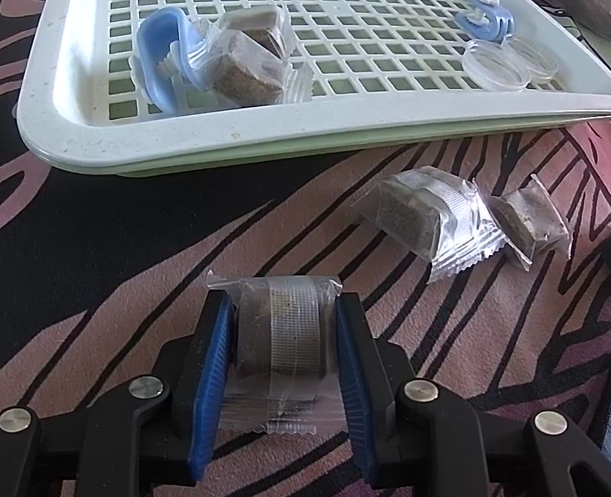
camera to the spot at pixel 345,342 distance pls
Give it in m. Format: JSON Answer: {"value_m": 0.099}
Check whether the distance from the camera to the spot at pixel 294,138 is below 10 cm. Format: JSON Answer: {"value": false}
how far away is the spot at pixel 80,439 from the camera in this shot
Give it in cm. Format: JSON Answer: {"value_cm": 6.8}
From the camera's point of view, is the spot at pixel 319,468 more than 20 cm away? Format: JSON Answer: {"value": false}
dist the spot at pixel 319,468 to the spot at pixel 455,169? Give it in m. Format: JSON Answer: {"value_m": 0.136}
